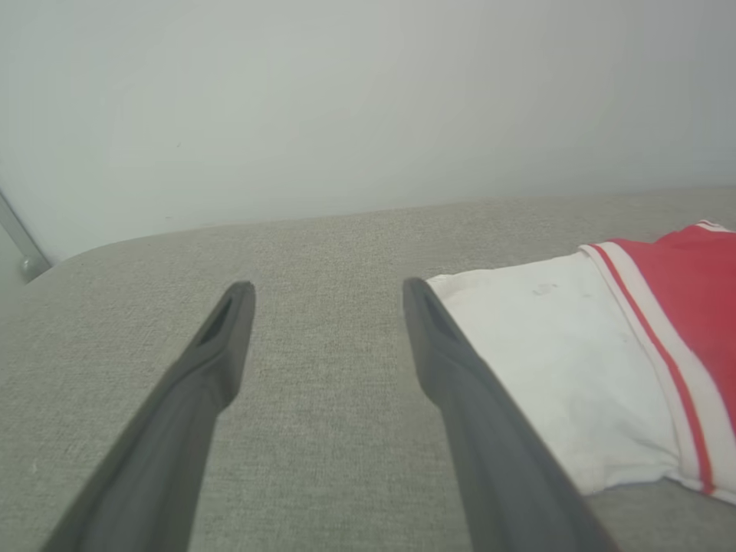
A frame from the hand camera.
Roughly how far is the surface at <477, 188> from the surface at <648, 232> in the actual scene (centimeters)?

approximately 27.9 centimeters

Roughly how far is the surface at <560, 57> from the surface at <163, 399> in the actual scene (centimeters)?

approximately 53.0 centimeters

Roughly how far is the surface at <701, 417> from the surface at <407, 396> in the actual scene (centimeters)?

approximately 11.9 centimeters

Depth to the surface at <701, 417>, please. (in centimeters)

approximately 15.3 centimeters

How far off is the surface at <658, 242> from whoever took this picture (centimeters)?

approximately 25.1 centimeters

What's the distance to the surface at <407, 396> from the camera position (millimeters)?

approximately 182 millimeters

